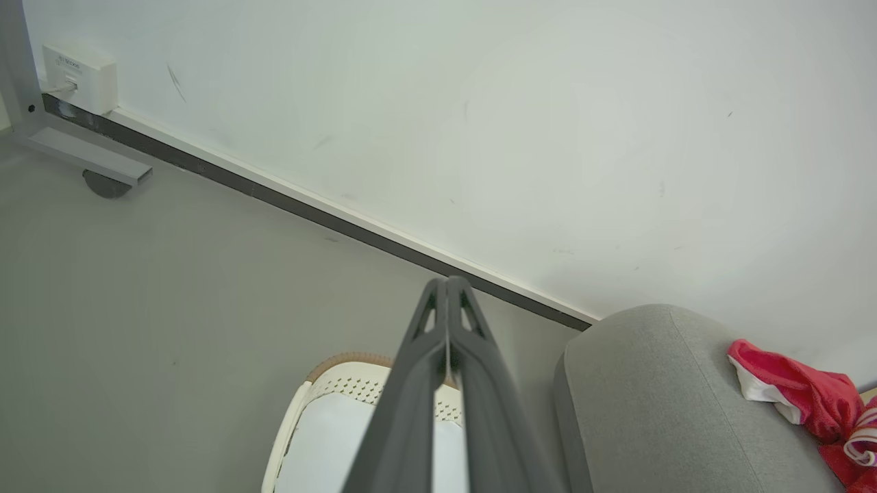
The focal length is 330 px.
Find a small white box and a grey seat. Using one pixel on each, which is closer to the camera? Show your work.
Small white box: pixel (80, 66), depth ≈ 50.4 cm
Grey seat: pixel (665, 432), depth ≈ 45.7 cm
Compare the depths: 45.7 < 50.4
Closer: grey seat
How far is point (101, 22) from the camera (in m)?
0.503
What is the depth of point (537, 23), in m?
0.494
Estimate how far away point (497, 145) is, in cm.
62.4
